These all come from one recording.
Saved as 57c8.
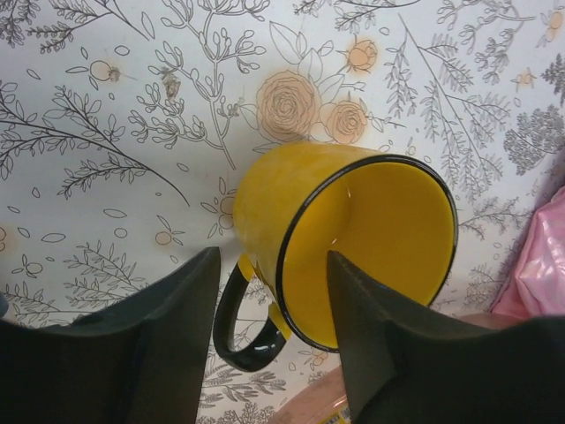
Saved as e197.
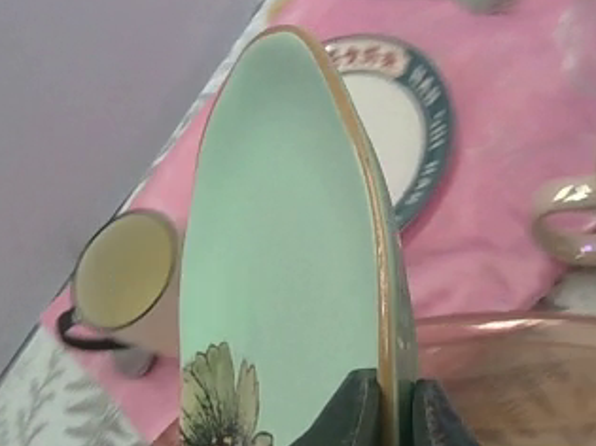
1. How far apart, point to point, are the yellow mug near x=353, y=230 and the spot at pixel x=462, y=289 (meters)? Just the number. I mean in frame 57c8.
0.158
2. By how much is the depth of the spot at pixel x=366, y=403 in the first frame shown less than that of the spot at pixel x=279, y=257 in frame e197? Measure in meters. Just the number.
0.135
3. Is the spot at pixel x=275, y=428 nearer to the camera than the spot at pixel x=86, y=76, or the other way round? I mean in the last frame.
spot at pixel x=275, y=428
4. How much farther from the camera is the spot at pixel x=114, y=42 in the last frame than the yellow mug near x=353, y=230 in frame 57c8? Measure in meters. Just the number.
0.437
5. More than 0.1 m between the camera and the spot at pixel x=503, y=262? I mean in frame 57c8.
Yep
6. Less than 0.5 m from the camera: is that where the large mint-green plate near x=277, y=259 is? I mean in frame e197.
Yep
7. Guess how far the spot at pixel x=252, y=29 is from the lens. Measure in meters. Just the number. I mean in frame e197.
0.702
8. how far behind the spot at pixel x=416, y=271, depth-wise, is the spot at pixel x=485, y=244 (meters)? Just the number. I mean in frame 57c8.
0.127
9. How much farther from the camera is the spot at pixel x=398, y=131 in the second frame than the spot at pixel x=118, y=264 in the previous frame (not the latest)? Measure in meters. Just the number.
0.362
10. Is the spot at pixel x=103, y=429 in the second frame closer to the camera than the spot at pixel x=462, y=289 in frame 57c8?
Nope
